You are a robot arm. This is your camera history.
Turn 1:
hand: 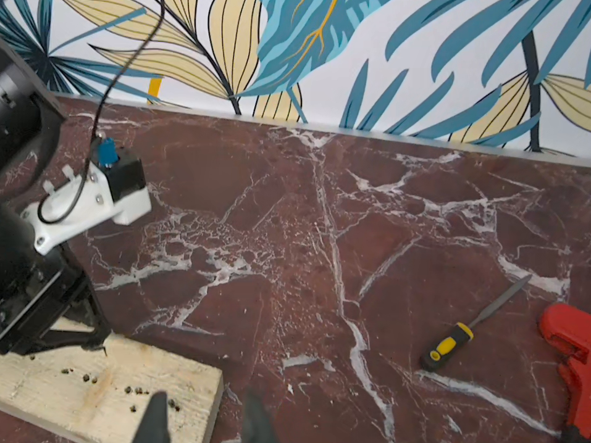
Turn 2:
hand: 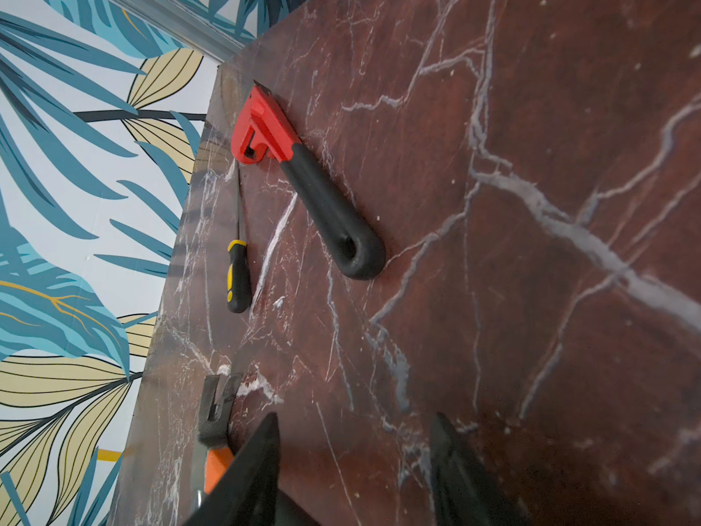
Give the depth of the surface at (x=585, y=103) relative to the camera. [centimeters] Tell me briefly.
The surface at (x=585, y=103) sits 9.0 centimetres from the camera.
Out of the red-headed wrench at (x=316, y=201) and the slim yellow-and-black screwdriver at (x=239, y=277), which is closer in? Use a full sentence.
Of the two, the red-headed wrench at (x=316, y=201) and the slim yellow-and-black screwdriver at (x=239, y=277), the one nearest the camera is the red-headed wrench.
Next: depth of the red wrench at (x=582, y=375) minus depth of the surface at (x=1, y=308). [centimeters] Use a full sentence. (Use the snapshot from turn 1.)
Along the optical axis, the red wrench at (x=582, y=375) is offset behind the surface at (x=1, y=308) by 19.6 centimetres.
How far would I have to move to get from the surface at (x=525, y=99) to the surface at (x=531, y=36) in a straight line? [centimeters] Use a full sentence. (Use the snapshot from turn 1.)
distance from the surface at (x=525, y=99) to the surface at (x=531, y=36) is roughly 8.6 centimetres
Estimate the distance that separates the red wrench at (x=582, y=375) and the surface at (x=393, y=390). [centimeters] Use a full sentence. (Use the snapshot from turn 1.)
The segment joining the red wrench at (x=582, y=375) and the surface at (x=393, y=390) has a length of 15.7 centimetres.
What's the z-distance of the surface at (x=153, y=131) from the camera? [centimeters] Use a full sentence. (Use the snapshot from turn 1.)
The distance between the lens and the surface at (x=153, y=131) is 61.9 centimetres.
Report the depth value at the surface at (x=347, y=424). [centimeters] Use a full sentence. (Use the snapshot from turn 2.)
Looking through the camera, the surface at (x=347, y=424) is about 14.2 centimetres away.
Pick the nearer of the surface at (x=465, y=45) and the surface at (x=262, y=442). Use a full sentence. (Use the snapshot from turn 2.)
Between the surface at (x=465, y=45) and the surface at (x=262, y=442), the one that comes first in depth is the surface at (x=262, y=442).
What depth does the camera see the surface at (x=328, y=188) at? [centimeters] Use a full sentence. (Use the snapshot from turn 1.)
The distance from the camera to the surface at (x=328, y=188) is 57.9 centimetres.
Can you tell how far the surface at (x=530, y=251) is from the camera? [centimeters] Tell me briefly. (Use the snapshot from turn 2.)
The depth of the surface at (x=530, y=251) is 9.5 centimetres.
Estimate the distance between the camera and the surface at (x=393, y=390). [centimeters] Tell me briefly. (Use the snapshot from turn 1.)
The surface at (x=393, y=390) sits 42.6 centimetres from the camera.
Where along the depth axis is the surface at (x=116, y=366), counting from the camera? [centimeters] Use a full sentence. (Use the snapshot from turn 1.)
Measured from the camera, the surface at (x=116, y=366) is 35.8 centimetres away.
